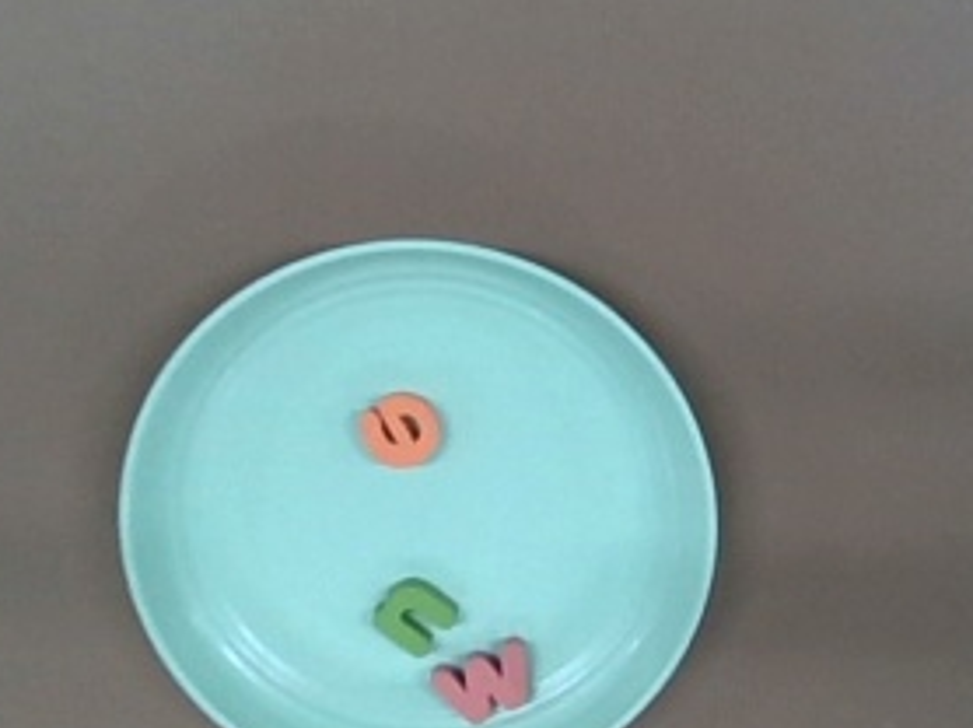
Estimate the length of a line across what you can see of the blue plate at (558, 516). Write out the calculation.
Real size ≈ 19.8 cm
Edge pixels: (120, 521), (715, 521)
Size in the image = 715 − 120 = 595 px
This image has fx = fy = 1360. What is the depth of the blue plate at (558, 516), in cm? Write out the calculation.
Depth = focal length × real size / size in the image = 1360 × 19.8 / 595 = 45.3 cm
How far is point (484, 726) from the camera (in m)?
0.49
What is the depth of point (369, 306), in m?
0.45
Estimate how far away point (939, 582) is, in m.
0.48
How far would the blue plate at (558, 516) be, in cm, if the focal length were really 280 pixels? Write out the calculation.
Depth = focal length × real size / size in the image = 280 × 19.8 / 595 = 9.3 cm
